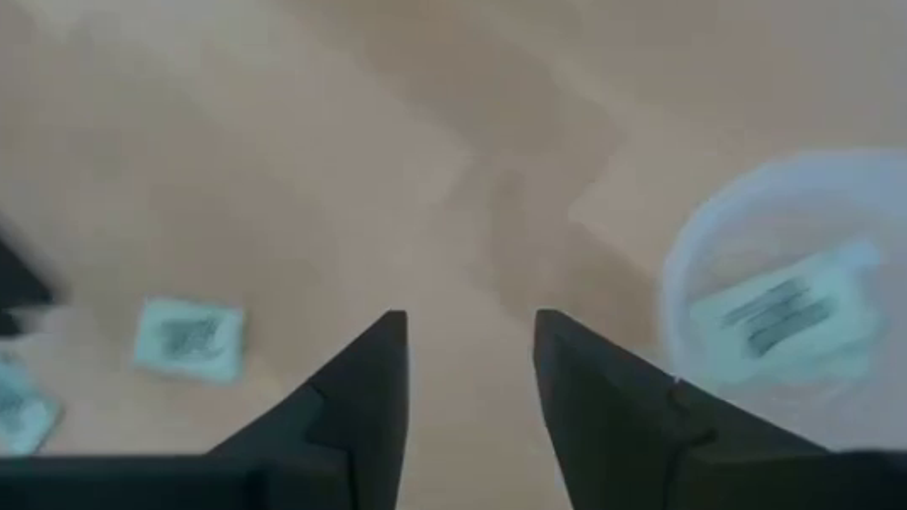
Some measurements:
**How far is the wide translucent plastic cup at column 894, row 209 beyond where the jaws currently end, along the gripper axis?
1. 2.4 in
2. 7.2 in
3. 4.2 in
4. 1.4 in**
3

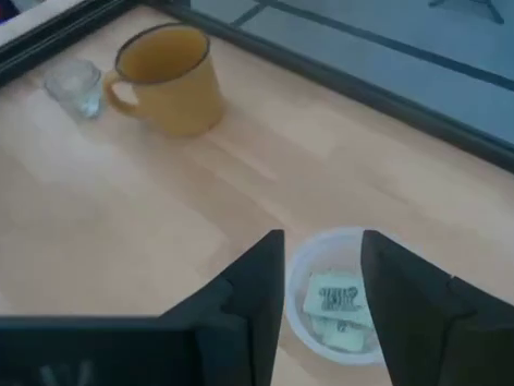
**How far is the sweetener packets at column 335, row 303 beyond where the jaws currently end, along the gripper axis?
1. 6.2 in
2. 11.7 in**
1

